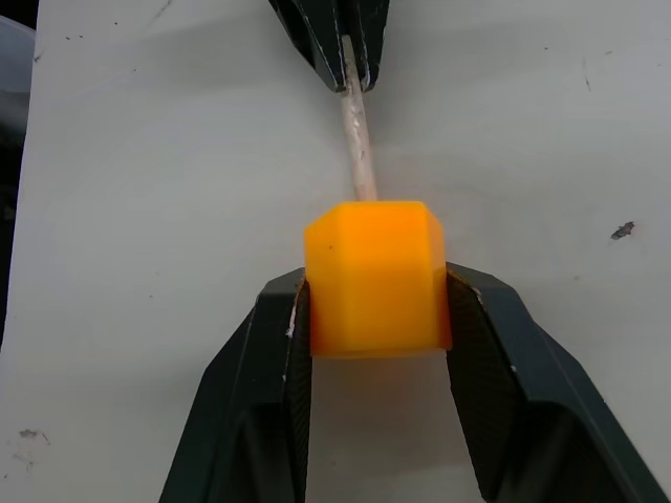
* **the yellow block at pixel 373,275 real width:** 3 cm.
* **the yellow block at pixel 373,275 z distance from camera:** 8 cm.
